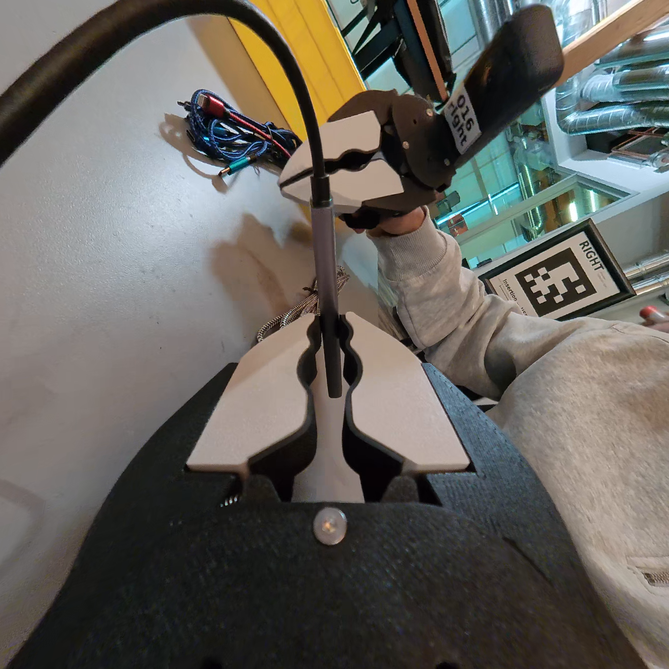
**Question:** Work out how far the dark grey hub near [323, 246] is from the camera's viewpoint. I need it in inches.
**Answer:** 4.2 in.

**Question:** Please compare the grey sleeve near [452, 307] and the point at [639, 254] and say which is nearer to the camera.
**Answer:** The grey sleeve near [452, 307].

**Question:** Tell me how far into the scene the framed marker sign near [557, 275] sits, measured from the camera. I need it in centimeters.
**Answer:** 83.7 cm.

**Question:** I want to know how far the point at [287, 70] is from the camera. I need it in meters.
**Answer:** 0.072 m.

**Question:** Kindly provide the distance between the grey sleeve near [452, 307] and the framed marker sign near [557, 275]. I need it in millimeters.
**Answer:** 679 mm.

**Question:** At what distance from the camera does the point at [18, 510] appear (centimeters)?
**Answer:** 6.9 cm.

